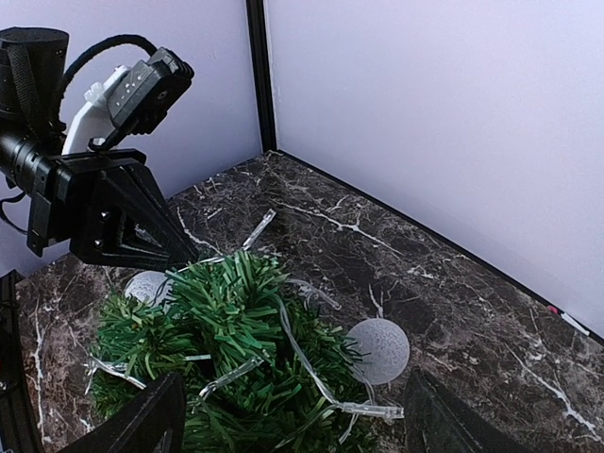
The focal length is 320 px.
How far are the pincers' tips from the white textured ball at 380,339?
=> 132 mm
